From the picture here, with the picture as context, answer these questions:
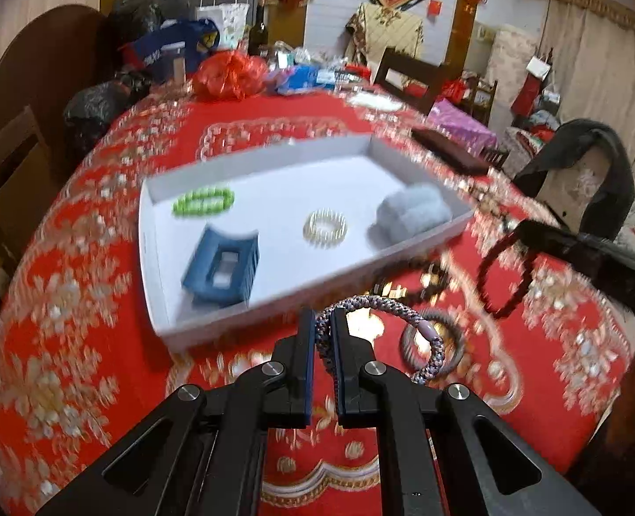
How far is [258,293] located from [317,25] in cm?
291.5

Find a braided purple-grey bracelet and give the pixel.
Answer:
(394, 312)

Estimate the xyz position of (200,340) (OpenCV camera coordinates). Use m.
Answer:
(-0.084, 0.060, 0.177)

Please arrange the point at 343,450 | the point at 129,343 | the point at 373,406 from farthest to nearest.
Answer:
the point at 129,343, the point at 343,450, the point at 373,406

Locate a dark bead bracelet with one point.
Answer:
(412, 286)

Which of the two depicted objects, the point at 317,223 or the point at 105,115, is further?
the point at 105,115

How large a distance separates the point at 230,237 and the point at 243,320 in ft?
0.245

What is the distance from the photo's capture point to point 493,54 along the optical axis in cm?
215.0

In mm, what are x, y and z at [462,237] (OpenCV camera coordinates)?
(175, -24, 293)

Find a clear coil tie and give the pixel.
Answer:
(325,228)

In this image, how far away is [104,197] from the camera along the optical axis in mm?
293

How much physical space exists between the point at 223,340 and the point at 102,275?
15.5 cm

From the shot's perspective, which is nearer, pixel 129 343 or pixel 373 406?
pixel 373 406

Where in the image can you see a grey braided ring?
[456,343]

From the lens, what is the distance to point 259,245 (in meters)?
0.251

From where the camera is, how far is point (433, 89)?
678 millimetres

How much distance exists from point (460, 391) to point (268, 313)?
0.494 feet

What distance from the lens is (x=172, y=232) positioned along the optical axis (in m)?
0.254

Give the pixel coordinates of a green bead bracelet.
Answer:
[203,201]

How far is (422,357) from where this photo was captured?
191 mm

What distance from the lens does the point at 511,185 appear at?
42.2 centimetres

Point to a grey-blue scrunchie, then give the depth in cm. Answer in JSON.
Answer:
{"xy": [412, 216], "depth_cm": 24.0}

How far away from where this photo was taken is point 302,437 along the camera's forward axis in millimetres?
147
